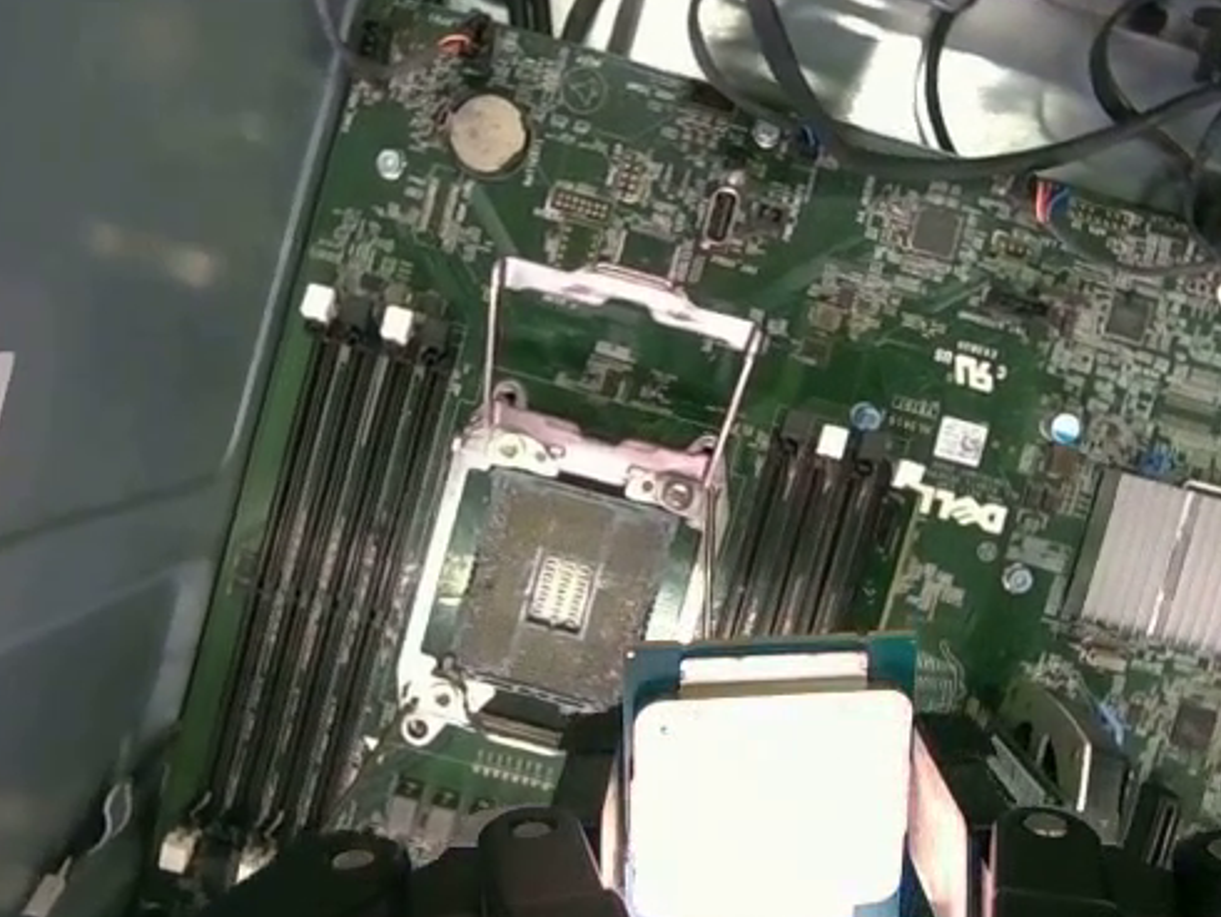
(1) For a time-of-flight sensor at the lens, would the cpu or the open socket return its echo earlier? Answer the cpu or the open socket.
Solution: the cpu
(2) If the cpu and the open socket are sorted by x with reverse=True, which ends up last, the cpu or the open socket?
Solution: the open socket
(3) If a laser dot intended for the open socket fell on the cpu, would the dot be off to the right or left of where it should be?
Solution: right
